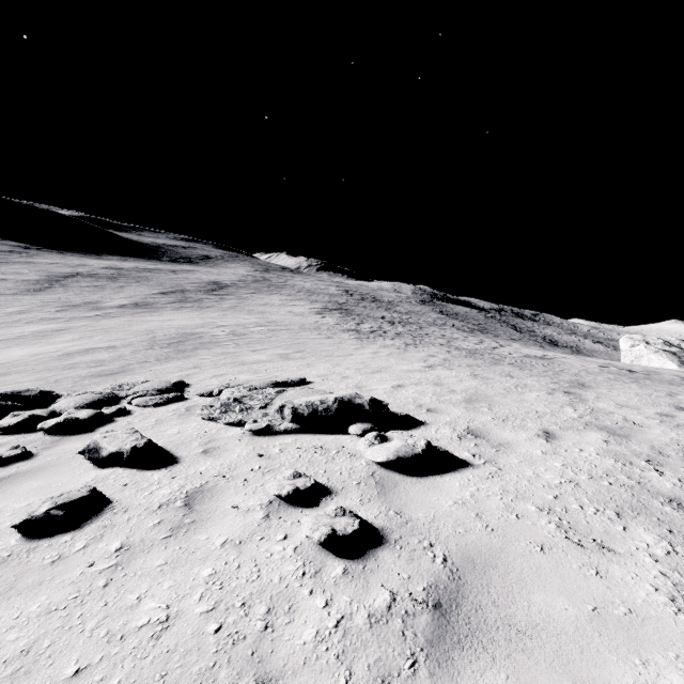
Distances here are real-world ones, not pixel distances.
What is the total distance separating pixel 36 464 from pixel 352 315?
38.9 metres

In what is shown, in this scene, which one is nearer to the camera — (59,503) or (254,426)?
(59,503)

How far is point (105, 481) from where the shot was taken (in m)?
4.49

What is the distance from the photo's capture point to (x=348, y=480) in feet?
13.8

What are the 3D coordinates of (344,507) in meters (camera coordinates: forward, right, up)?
(3.63, 0.03, -1.75)

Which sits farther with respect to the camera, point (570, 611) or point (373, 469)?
point (373, 469)

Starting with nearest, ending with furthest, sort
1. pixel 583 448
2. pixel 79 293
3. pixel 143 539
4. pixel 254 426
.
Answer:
pixel 143 539 < pixel 583 448 < pixel 254 426 < pixel 79 293

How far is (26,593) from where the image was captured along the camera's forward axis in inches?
106

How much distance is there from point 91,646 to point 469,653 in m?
2.40

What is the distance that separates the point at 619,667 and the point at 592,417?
541 centimetres

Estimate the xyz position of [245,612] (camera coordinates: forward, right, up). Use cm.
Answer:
(240, -68, -190)

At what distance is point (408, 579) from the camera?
263 centimetres

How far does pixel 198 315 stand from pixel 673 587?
32.2 meters

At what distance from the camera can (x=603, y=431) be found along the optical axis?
5.57 meters

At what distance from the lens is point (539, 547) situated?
2.91 m

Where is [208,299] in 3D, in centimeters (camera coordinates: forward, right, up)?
(4106, -1598, 507)

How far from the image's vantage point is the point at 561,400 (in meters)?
7.70

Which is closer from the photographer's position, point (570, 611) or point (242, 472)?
point (570, 611)

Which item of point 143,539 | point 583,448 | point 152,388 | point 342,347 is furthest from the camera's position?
point 342,347

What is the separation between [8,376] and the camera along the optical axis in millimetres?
12227

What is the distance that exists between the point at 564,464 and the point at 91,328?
27.4 meters

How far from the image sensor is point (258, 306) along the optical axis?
40750 millimetres

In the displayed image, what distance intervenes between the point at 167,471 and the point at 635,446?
6604 millimetres
